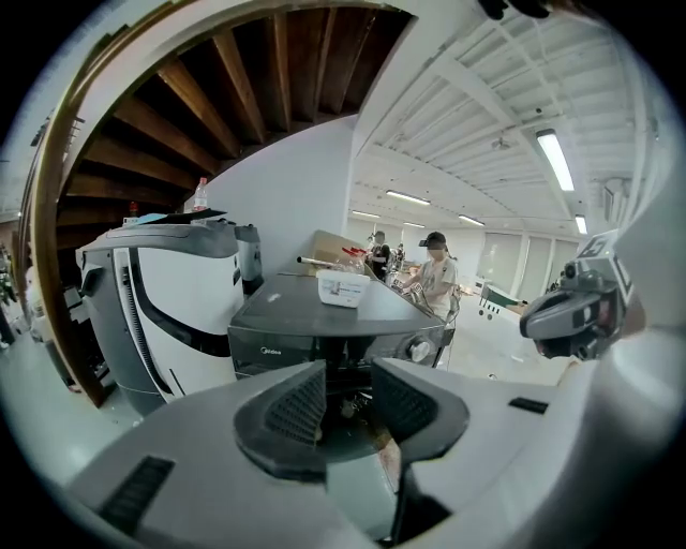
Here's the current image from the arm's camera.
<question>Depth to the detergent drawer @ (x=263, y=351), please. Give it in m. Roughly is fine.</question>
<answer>0.33 m or so.</answer>
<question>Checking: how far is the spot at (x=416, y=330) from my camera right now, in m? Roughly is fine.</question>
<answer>I'd estimate 0.40 m.</answer>
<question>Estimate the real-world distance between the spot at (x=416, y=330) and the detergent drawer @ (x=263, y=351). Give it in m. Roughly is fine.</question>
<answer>Around 0.39 m, point to point.</answer>
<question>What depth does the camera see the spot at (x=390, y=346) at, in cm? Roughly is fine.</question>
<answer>38 cm or so.</answer>
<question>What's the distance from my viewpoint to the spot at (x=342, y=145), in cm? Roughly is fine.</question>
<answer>149 cm or so.</answer>
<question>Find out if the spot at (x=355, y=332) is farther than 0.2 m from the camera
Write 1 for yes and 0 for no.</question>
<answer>1</answer>
